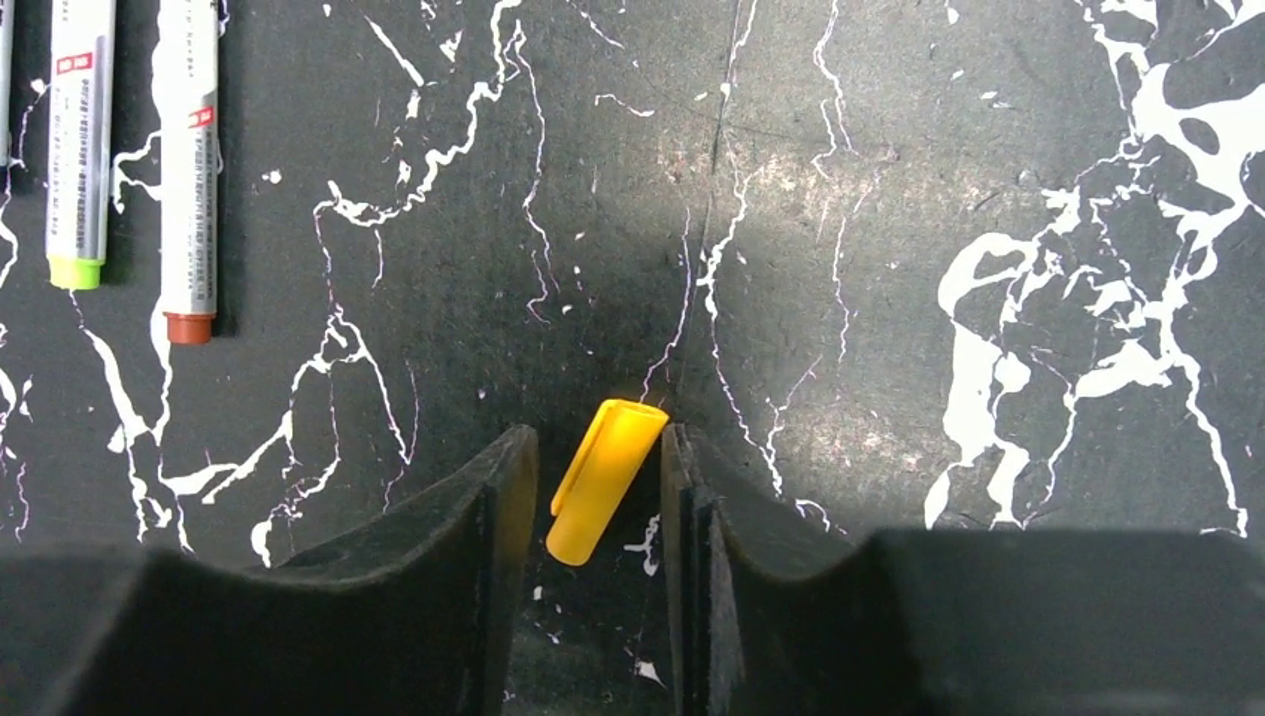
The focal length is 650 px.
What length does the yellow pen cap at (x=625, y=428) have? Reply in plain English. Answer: Judging from the image, the yellow pen cap at (x=625, y=428) is about 4.2 cm long.
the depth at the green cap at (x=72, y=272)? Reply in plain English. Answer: Looking through the camera, the green cap at (x=72, y=272) is about 15.1 cm away.
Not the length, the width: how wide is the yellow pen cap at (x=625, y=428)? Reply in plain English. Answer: The span of the yellow pen cap at (x=625, y=428) from edge to edge is 1.4 cm.
